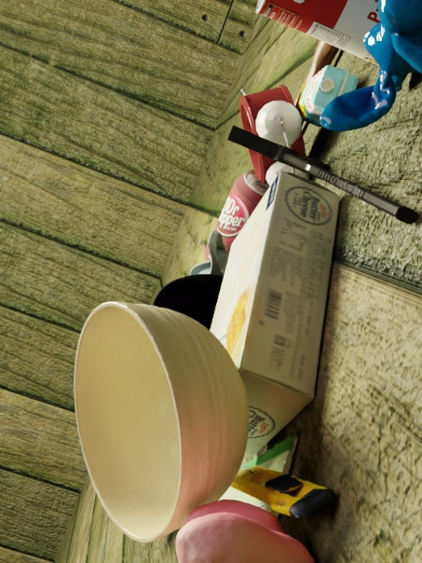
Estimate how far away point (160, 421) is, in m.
0.512
